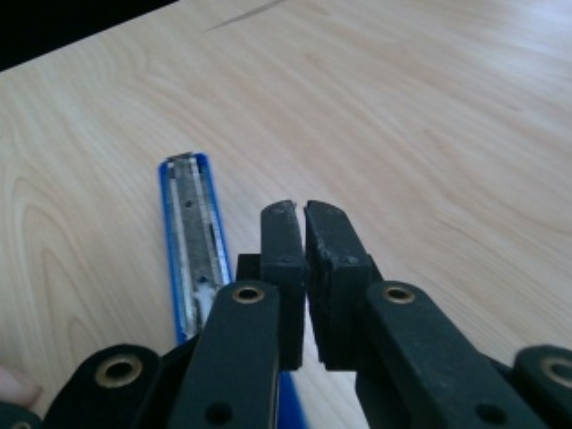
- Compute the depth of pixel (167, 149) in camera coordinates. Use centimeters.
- 25.0 centimeters
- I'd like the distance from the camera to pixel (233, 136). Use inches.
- 9.9 inches
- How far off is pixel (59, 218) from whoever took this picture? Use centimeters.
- 22.1 centimeters
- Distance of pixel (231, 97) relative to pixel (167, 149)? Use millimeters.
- 63 millimeters
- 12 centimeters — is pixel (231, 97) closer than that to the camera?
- no
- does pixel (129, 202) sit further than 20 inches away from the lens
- no
